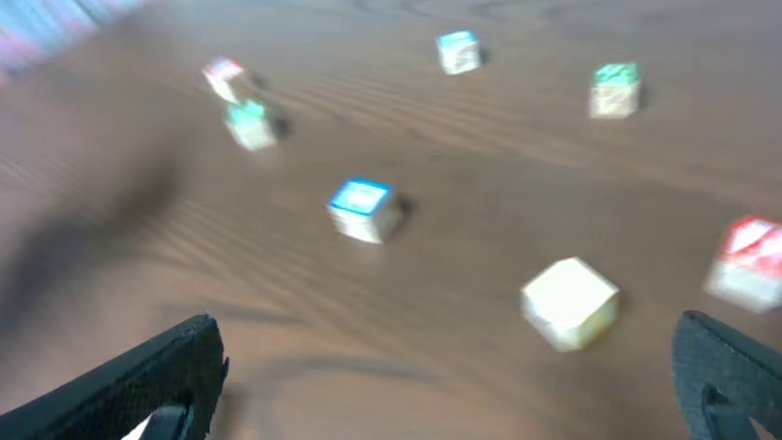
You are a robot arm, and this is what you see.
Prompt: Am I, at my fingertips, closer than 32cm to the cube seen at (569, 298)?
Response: Yes.

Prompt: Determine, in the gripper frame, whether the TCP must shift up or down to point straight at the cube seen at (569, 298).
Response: Down.

